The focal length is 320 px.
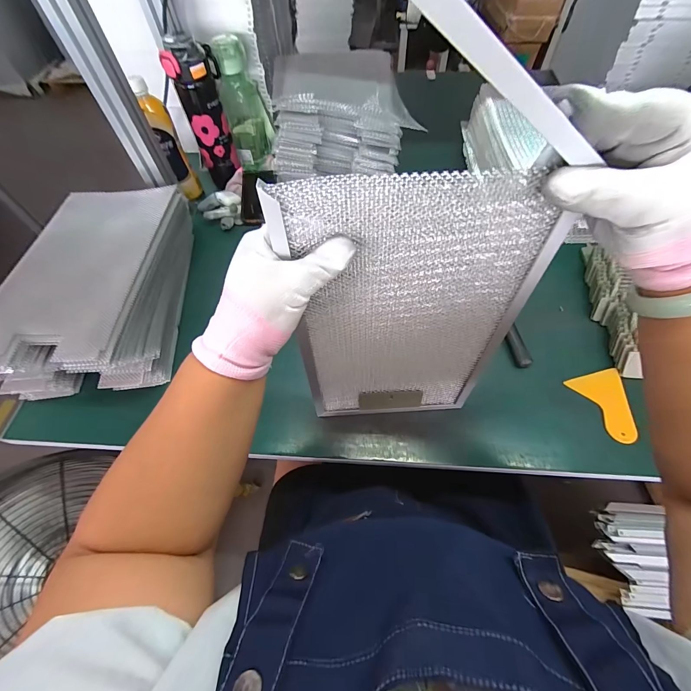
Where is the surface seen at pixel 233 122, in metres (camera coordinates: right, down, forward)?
(-0.256, -0.508, 0.730)

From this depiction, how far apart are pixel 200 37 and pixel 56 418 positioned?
770 mm

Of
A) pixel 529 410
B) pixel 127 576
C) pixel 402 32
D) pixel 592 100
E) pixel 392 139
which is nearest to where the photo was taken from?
pixel 592 100

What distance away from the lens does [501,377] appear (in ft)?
1.665

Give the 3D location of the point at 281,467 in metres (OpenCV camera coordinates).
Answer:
(-0.125, 0.240, 0.634)

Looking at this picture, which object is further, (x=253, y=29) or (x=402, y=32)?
(x=402, y=32)

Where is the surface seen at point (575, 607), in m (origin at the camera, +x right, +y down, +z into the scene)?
(0.145, 0.165, 0.202)

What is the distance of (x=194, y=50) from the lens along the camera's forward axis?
569 mm

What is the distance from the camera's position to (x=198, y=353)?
23.2 cm

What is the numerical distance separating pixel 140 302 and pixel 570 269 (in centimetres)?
62.5

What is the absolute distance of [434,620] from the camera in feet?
0.585

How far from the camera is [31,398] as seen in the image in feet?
1.583

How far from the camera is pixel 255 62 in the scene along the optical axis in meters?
0.667

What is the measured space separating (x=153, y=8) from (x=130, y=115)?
243mm

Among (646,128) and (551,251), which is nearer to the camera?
(646,128)

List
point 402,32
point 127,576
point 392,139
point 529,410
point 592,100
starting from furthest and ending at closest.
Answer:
1. point 402,32
2. point 392,139
3. point 529,410
4. point 127,576
5. point 592,100

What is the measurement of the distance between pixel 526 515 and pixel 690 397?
0.355 meters

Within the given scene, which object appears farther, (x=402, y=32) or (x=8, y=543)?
(x=402, y=32)

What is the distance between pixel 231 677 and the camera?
0.165 m

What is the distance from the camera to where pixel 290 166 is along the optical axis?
0.553 meters

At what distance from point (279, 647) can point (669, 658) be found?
21.7cm

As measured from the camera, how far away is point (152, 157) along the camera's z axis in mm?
562

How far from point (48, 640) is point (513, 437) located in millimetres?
532
